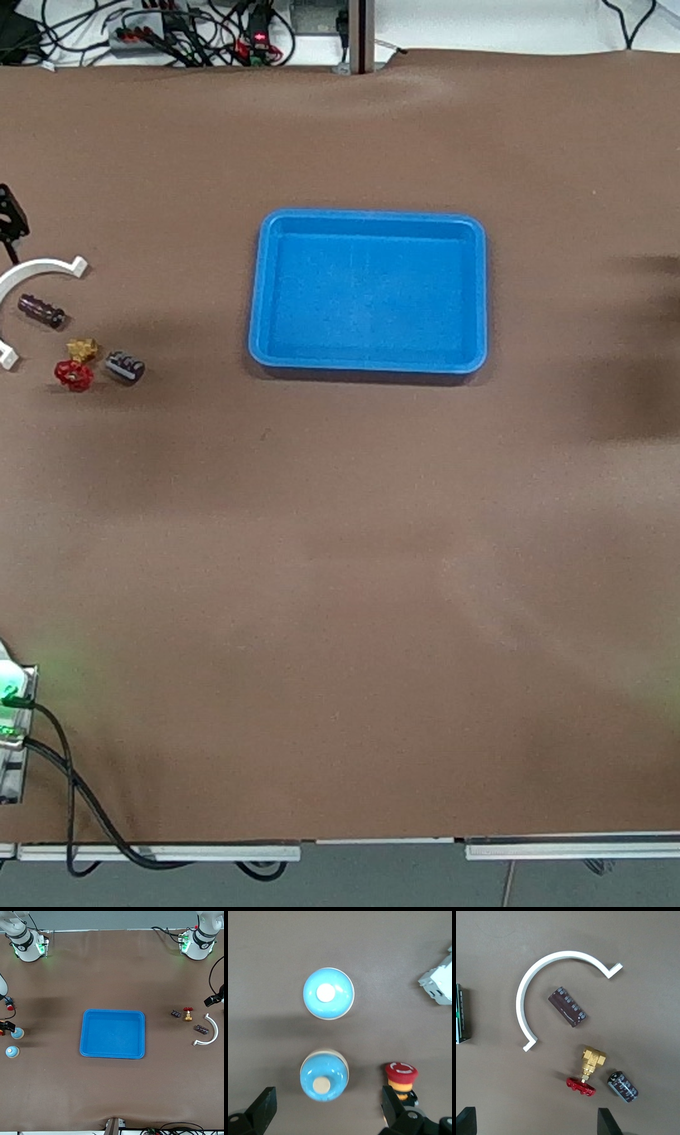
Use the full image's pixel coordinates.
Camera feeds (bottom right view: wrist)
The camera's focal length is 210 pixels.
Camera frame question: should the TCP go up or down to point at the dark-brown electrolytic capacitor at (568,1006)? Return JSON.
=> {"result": "up"}
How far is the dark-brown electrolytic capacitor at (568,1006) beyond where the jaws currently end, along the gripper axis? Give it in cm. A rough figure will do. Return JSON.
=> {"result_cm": 16}
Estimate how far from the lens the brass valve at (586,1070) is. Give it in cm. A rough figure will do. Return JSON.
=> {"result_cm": 33}
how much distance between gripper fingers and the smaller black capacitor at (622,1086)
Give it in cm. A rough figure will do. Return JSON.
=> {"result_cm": 21}
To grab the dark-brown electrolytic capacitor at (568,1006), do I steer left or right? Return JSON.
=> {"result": "right"}
